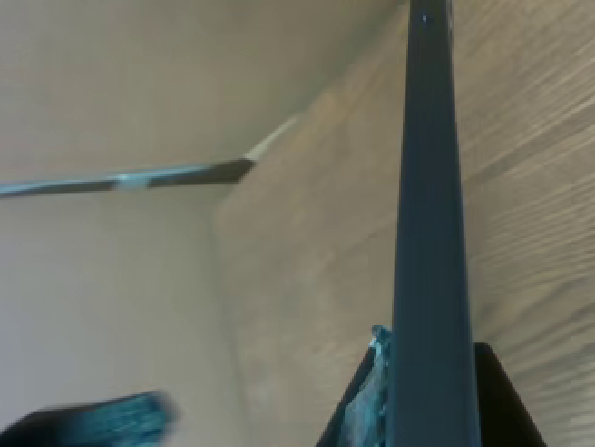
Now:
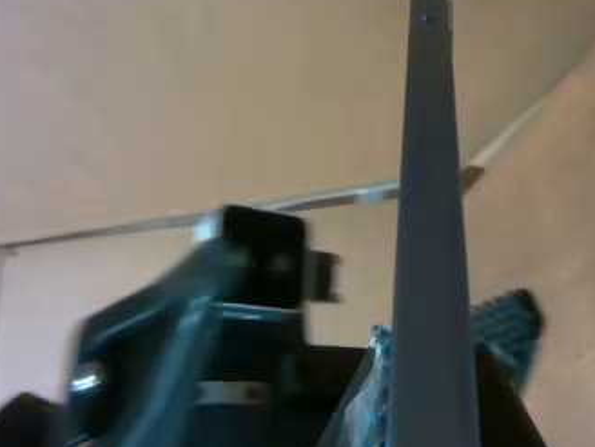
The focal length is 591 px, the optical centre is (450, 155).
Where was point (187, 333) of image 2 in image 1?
moved
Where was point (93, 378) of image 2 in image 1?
out of view
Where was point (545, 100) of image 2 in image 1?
[304, 110]
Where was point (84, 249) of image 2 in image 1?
out of view
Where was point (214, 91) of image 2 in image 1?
out of view
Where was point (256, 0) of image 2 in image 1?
out of view
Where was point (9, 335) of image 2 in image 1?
out of view
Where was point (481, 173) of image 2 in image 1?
[247, 170]
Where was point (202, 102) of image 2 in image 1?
out of view
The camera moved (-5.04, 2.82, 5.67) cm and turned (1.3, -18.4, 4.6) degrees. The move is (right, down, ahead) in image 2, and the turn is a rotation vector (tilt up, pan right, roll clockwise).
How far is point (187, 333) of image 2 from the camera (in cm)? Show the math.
Match in image 1: it moved, so can't triangulate
Depth by eye ≈ 13.2 cm
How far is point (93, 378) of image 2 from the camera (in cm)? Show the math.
Match in image 1: out of view, so can't triangulate
Depth by eye ≈ 15.9 cm
